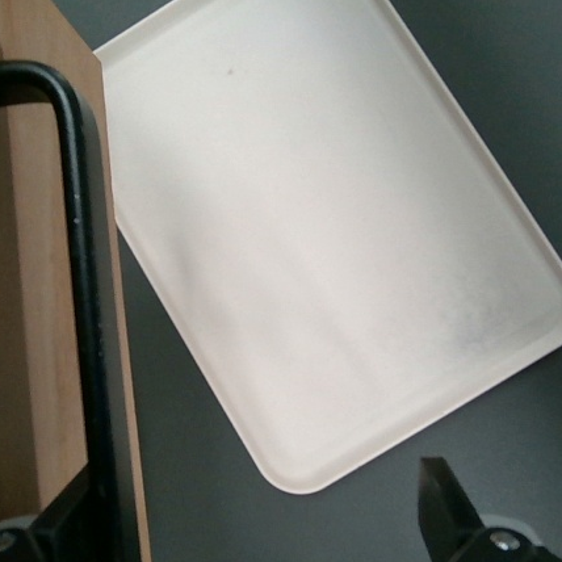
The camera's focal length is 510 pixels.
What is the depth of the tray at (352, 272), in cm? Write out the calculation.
Physical size ≈ 27.2 cm
Opposite edges: (160, 296), (463, 115)
Size in the image = sqrt((463 - 160)^2 + (296 - 115)^2) = 353 px
Depth = focal length * physical size / size in the image = 510 * 27.2 / 353 = 39.3 cm
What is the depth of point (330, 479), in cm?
38.3
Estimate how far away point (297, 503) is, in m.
0.384
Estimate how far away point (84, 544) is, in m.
0.119
